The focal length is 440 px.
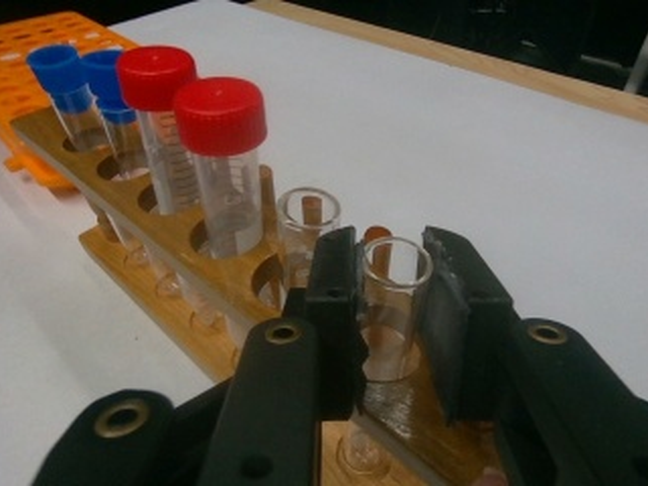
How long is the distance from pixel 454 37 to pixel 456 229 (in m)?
1.507

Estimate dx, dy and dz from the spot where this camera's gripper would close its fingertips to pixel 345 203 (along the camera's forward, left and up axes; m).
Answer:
(0.170, 0.000, 0.032)

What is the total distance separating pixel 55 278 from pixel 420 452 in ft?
0.772

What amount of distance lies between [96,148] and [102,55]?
0.152 ft

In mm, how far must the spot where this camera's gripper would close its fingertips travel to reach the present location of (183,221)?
68

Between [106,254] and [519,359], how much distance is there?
8.91 inches

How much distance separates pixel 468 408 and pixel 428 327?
0.058 feet

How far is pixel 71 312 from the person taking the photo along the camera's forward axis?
0.753 ft

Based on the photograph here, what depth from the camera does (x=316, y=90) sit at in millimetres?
405

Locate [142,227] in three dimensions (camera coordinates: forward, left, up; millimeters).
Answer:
(143, 58, 5)

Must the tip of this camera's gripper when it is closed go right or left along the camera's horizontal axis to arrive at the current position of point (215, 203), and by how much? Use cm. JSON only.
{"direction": "left", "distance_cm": 4.2}

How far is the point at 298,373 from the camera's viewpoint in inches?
2.39

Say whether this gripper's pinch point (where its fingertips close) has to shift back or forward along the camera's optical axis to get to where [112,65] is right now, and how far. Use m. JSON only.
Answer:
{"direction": "forward", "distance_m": 0.025}

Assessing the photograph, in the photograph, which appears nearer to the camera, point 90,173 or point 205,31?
point 90,173

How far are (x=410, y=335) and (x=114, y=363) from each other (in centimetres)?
16.7

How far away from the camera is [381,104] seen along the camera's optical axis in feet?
1.238

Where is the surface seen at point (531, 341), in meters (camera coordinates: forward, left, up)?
(0.066, -0.032, -0.015)

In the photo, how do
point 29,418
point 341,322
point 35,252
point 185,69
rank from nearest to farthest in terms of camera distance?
point 341,322 < point 185,69 < point 29,418 < point 35,252

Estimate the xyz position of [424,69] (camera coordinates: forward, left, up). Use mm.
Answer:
(426, -99, 170)

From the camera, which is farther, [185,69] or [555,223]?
[555,223]

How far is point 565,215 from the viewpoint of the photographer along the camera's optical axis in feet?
0.860

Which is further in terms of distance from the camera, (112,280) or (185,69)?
(112,280)

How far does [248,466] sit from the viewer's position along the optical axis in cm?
4.8

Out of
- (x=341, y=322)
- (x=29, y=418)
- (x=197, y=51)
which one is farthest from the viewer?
(x=197, y=51)

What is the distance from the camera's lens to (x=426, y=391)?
0.298 ft

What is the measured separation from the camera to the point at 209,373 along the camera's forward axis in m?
0.192

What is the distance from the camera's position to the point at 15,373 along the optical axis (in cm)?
20.6
